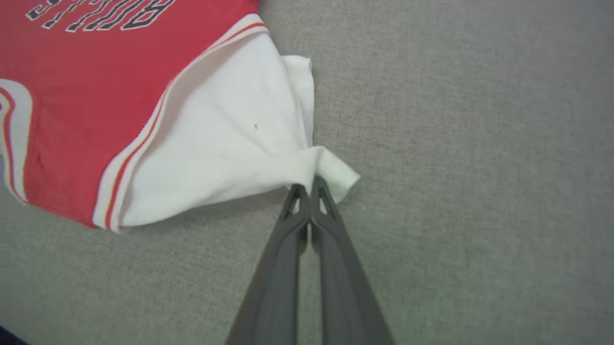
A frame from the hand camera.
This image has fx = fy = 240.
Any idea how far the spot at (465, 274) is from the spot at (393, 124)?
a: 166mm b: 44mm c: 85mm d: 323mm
c
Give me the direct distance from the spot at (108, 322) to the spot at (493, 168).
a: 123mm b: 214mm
b
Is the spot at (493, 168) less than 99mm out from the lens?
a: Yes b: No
b
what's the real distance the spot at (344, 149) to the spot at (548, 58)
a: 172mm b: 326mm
a
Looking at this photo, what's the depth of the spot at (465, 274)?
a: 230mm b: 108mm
b
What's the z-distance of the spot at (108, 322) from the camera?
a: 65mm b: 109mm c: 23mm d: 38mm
b
